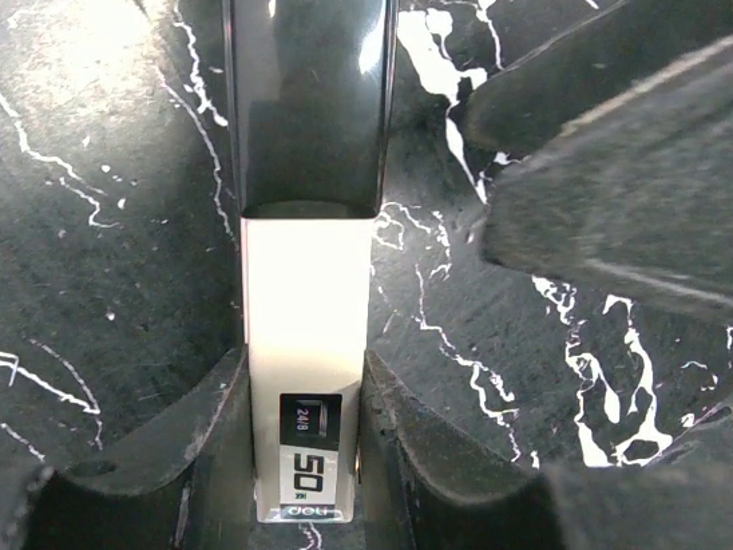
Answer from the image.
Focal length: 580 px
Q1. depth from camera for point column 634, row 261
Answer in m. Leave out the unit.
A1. 0.073

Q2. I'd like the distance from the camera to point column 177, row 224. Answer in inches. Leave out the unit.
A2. 5.8

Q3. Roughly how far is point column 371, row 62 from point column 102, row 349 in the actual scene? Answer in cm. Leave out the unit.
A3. 10.2

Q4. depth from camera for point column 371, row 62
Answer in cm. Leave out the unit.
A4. 9.5

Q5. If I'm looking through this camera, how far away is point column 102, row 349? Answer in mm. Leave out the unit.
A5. 146

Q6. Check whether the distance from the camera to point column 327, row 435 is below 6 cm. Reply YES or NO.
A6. NO.

